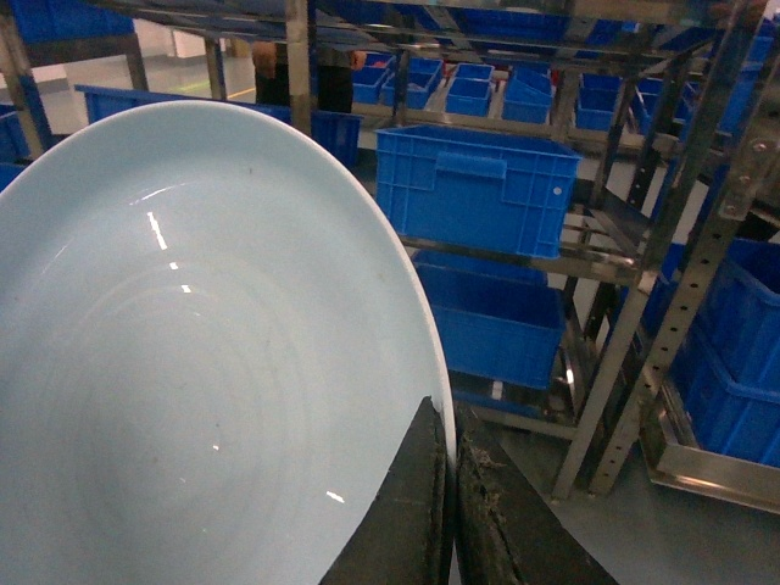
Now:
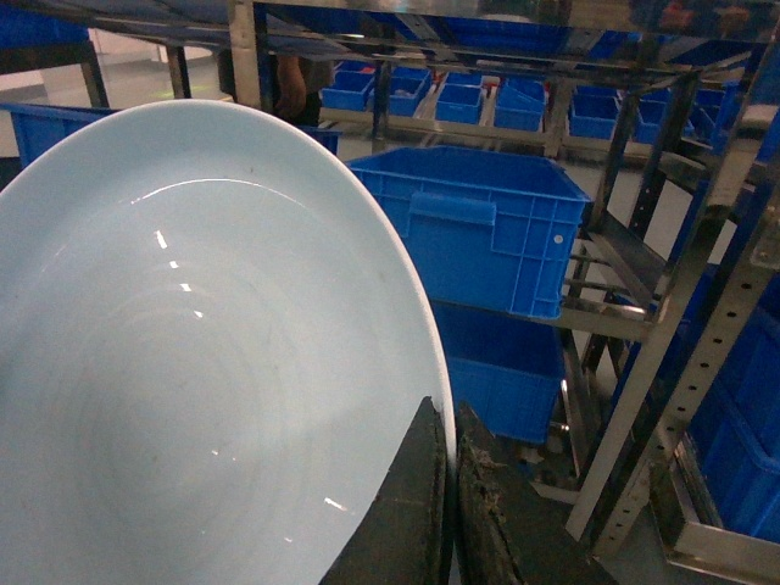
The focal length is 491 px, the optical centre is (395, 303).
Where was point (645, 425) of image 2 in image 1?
[633, 366]
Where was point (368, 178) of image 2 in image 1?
[401, 140]
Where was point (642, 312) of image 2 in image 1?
[630, 261]
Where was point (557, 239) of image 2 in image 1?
[556, 191]
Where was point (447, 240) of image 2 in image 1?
[466, 193]
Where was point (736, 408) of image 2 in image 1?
[712, 349]
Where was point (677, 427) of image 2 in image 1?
[661, 365]
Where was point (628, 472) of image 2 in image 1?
[619, 409]
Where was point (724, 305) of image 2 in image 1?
[698, 253]
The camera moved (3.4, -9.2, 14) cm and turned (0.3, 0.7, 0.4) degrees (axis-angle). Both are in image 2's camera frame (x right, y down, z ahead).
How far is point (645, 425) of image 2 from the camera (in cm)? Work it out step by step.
Same point in image 1: (633, 366)
Lens distortion: small
Without the rotation = (633, 366) rotated by (-0.3, -0.7, -0.4) degrees = (626, 367)
Shift in y = 367 - 425 = -58 px
Pixels from centre = 367 - 303 = 64 px
Depth = (focal length * move down - pixels from centre * move ahead) / shift = (491 * (-9.2) - 64 * 14) / (-58) = (-4517.2 - 896) / (-58) = -5413.2 / (-58) = 93.3 cm
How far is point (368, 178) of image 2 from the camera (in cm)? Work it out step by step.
Same point in image 1: (401, 140)
Lens distortion: small
Without the rotation = (401, 140) rotated by (-0.3, -0.7, -0.4) degrees = (394, 143)
Shift in y = 143 - 178 = -35 px
Pixels from centre = 143 - 303 = -160 px
Depth = (focal length * move down - pixels from centre * move ahead) / shift = (491 * (-9.2) - (-160) * 14) / (-35) = (-4517.2 - (-2240)) / (-35) = -2277.2 / (-35) = 65.1 cm
